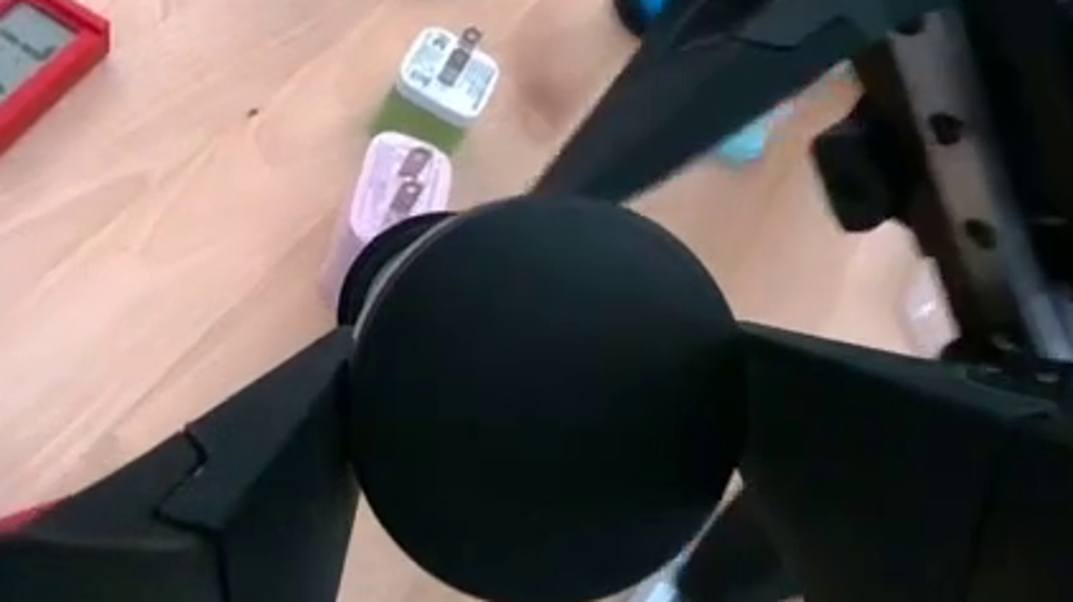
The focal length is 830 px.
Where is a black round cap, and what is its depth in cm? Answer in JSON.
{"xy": [542, 407], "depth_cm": 9.1}
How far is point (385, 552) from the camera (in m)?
0.242
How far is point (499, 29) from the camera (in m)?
0.371
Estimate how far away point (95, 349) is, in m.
0.239
